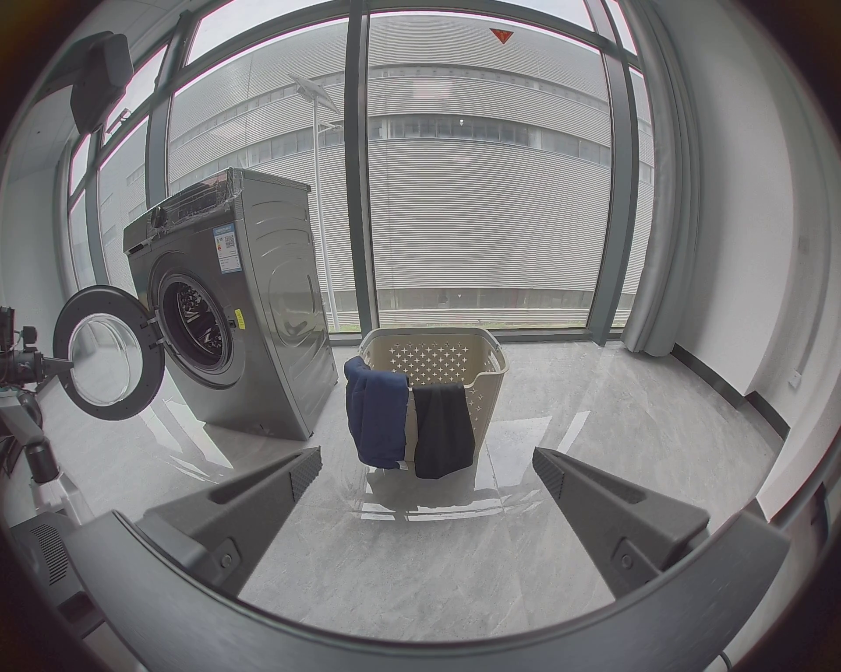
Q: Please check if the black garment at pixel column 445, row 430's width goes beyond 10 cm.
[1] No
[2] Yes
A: [2]
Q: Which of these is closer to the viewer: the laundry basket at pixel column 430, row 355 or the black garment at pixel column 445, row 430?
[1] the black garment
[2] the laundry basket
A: [1]
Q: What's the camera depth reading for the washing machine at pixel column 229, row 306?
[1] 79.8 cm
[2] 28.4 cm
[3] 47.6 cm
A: [3]
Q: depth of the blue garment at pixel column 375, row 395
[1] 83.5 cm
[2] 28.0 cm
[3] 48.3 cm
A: [3]
